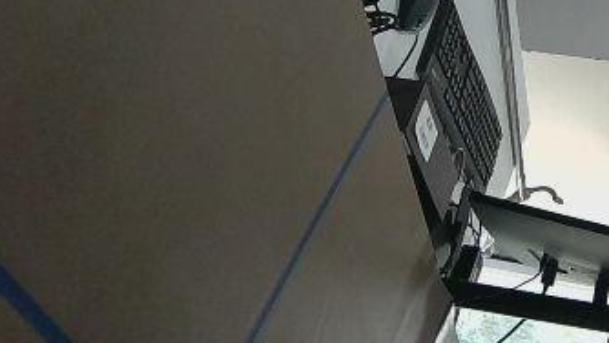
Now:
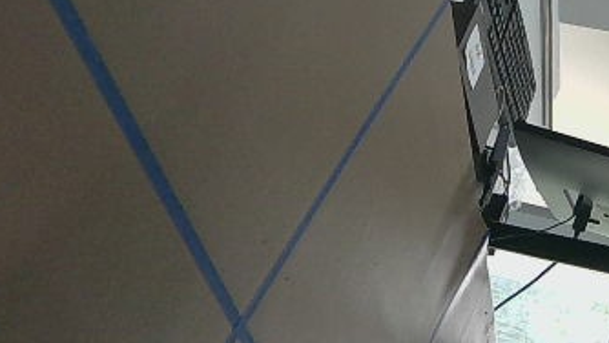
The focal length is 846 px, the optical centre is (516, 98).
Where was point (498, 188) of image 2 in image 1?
[468, 240]
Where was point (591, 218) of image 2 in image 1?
[559, 269]
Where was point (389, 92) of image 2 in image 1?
[328, 200]
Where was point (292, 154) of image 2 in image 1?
[224, 289]
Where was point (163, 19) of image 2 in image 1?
[66, 205]
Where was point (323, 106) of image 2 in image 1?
[254, 235]
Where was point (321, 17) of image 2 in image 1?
[244, 152]
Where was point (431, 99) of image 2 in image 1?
[376, 193]
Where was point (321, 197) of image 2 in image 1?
[261, 321]
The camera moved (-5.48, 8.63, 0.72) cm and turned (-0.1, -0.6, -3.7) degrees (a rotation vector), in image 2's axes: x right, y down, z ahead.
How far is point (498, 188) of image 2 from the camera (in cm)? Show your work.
Match in image 1: (468, 240)
Lens distortion: small
Without the rotation = (468, 240) rotated by (0.1, 0.6, 3.7) degrees = (468, 235)
Shift in y = 235 - 188 = 47 px
Pixels from centre = 235 - 98 = 137 px
Depth = (focal length * move down - pixels from centre * move ahead) / shift = (846 * 8.63 - 137 * 0.72) / 47 = (7300.98 - 98.64) / 47 = 7202.34 / 47 = 153.2 cm
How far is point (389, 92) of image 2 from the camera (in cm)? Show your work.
Match in image 1: (328, 200)
Lens distortion: small
Without the rotation = (328, 200) rotated by (0.1, 0.6, 3.7) degrees = (331, 186)
Shift in y = 186 - 92 = 94 px
Pixels from centre = 186 - 98 = 88 px
Depth = (focal length * move down - pixels from centre * move ahead) / shift = (846 * 8.63 - 88 * 0.72) / 94 = (7300.98 - 63.36) / 94 = 7237.62 / 94 = 77.0 cm
